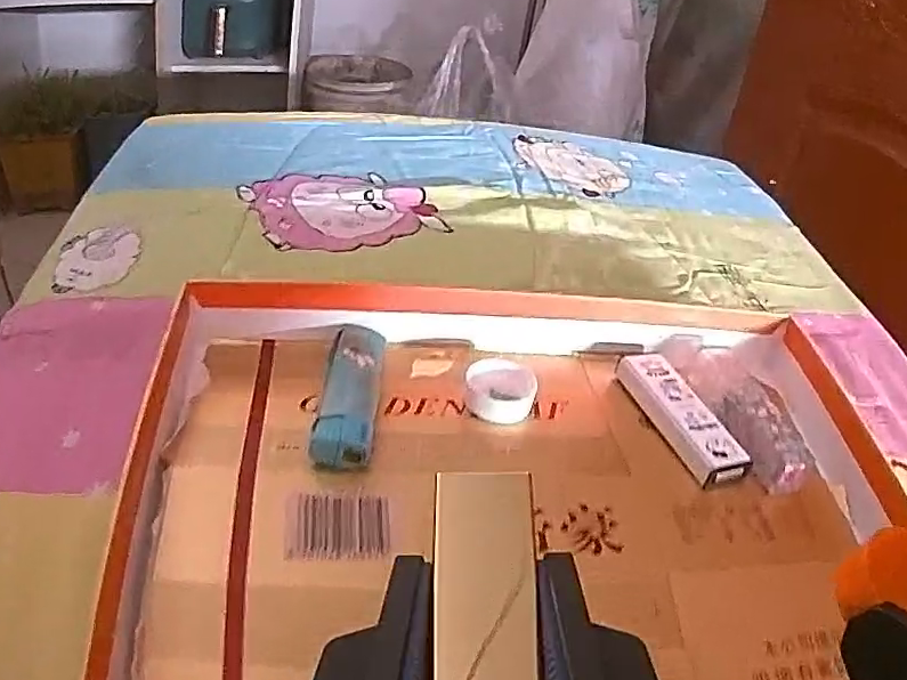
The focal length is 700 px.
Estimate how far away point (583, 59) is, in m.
1.314
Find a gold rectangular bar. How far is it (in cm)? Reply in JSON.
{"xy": [484, 567], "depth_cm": 11.6}
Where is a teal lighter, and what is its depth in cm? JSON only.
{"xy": [351, 377], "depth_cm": 27.9}
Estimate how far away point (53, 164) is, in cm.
145.3
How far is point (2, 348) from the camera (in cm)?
27.7
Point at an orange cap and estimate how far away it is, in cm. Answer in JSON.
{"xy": [896, 567], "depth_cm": 13.3}
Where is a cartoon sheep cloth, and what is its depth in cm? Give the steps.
Location: (307, 212)
Opposite edges: (254, 213), (438, 213)
Size in the image = 438 - 254 = 184 px
Real size ≈ 11.5 cm
Distance = focal length · real size / size in the image = 700 · 11.5 / 184 = 43.8 cm
